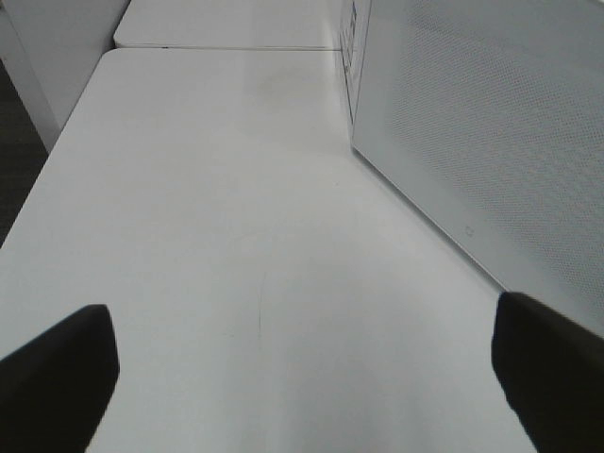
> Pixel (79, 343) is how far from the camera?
102 mm
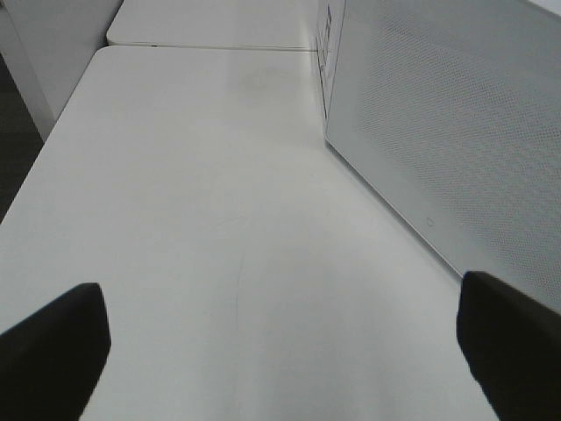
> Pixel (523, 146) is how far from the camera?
305 mm
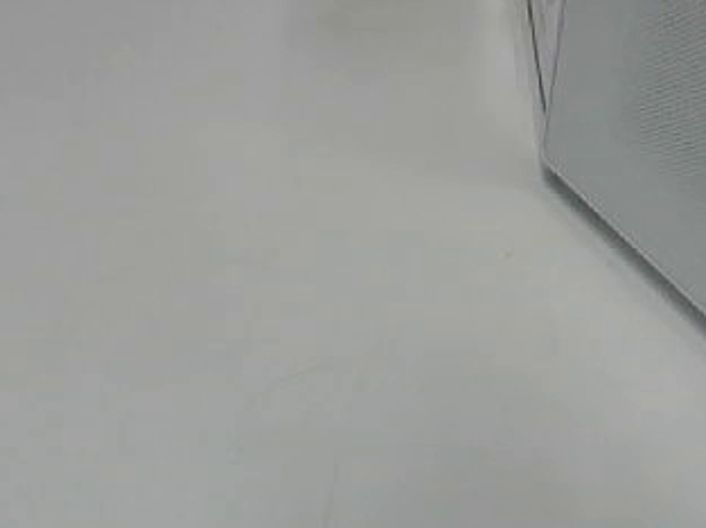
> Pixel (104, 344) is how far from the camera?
483 mm
